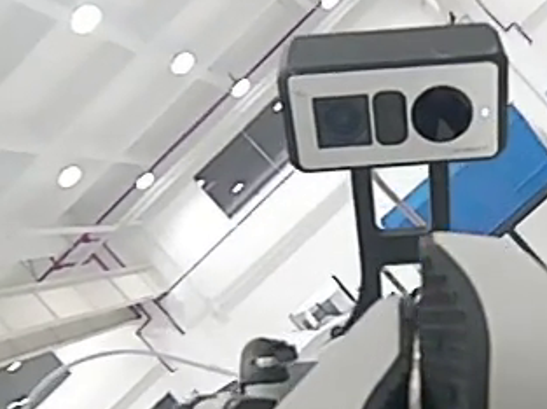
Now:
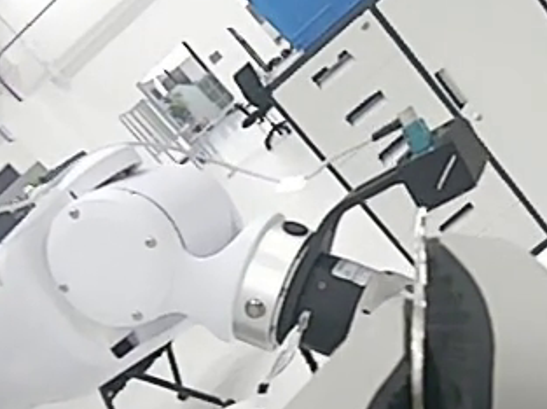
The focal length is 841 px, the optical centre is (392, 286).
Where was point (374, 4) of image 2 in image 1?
[513, 227]
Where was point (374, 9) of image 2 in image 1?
[513, 232]
